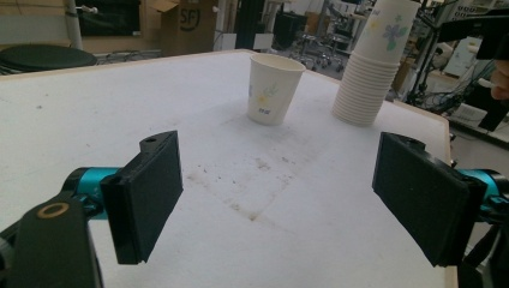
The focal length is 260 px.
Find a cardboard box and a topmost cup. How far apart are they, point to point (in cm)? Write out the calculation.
Cardboard box: pixel (187, 15), depth ≈ 245.5 cm
Topmost cup: pixel (381, 45), depth ≈ 35.8 cm
Gap in the image plane ≈ 135.1 cm
Depth gap = 245.5 - 35.8 = 209.7 cm
Total distance = sqrt(gap in the image plane^2 + depth gap^2) = sqrt(135.1^2 + 209.7^2) = 249.5 cm
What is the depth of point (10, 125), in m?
0.257
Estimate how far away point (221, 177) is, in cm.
24.7
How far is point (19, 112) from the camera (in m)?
0.278
